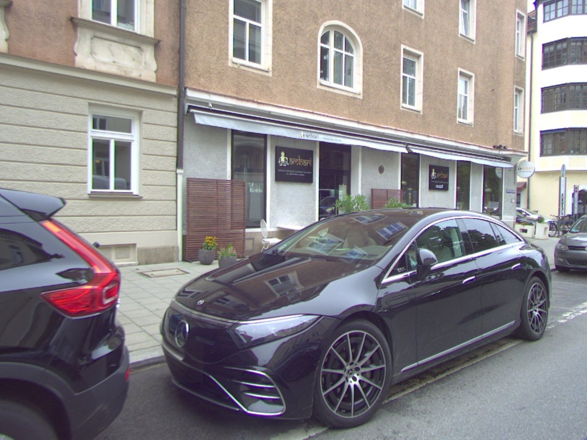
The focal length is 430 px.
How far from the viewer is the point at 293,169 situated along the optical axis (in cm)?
1169

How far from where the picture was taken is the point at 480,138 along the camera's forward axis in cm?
1853

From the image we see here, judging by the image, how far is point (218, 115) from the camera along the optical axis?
9.80 metres

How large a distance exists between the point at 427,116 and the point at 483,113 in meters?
4.42

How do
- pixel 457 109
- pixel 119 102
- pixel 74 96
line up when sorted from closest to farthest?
1. pixel 74 96
2. pixel 119 102
3. pixel 457 109

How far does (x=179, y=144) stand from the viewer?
9.46m

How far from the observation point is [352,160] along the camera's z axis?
45.1ft

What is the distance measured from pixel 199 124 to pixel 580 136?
32.3 meters

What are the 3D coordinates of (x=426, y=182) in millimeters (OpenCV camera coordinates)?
(4934, -1360, 16041)

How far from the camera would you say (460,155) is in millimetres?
16851

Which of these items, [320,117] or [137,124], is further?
[320,117]

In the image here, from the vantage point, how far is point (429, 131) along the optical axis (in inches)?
632

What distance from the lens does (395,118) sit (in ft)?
48.2

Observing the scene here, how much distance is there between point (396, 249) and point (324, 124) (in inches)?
284

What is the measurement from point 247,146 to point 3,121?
763cm

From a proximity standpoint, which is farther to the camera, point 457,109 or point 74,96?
point 457,109

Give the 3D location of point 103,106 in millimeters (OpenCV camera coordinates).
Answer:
(-3926, -2271, 8583)

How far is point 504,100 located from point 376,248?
1795 cm

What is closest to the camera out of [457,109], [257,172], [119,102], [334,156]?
[119,102]

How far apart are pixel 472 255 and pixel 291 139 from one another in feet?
26.5

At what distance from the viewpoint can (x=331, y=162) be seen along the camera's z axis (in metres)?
15.6

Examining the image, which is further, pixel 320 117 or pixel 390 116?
pixel 390 116

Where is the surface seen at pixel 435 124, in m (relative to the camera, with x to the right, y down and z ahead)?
(5.37, -3.50, 16.30)
